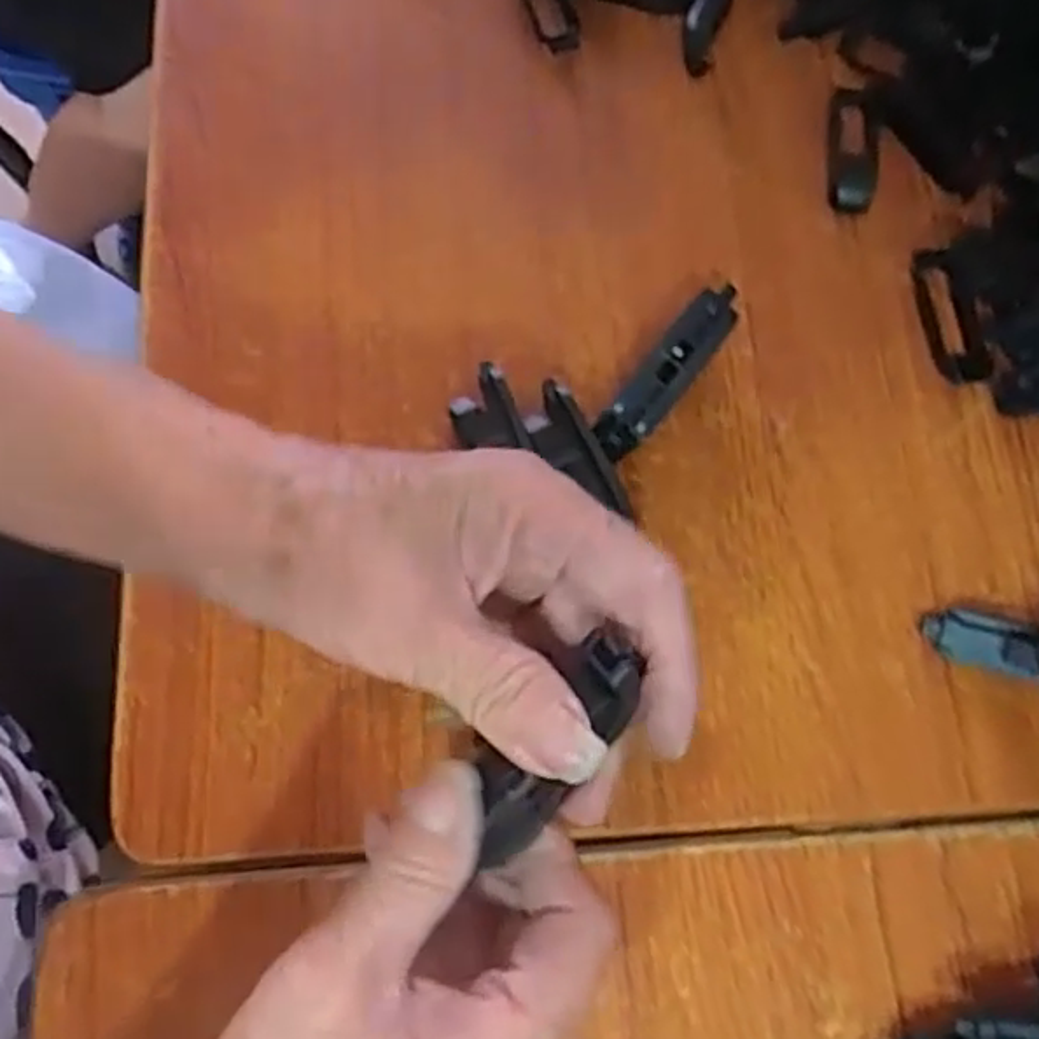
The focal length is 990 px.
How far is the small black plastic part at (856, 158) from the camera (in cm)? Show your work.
Endpoints: (853, 89), (853, 215)
True size ≈ 5.0 cm
Apparent size = 215 − 89 = 126 px
Depth = focal length × true size ÷ apparent size = 990 × 5.0 ÷ 126 = 39.3 cm
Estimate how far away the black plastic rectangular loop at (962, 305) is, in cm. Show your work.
Endpoints: (926, 249), (970, 384)
True size ≈ 5.3 cm
Apparent size = √((970 − 926)² + (384 − 249)²) = 142 px
Depth = focal length × true size ÷ apparent size = 990 × 5.3 ÷ 142 = 37.0 cm
